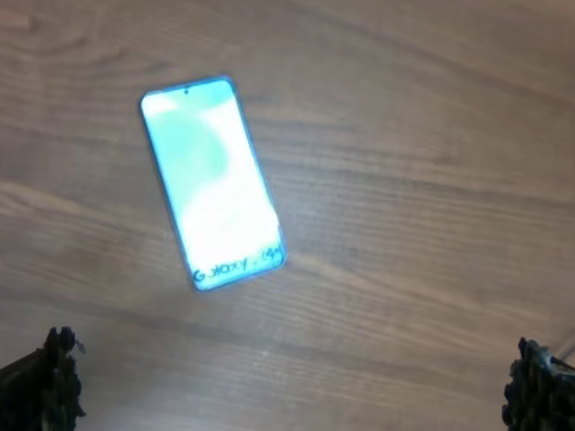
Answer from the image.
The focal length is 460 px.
<question>Do you need to move left to be aligned with the phone?</question>
<answer>Yes.</answer>
<question>How far ahead of the fingertips is the phone, measured along the gripper's pointing direction, in cm? Number only.</question>
<answer>25.2</answer>
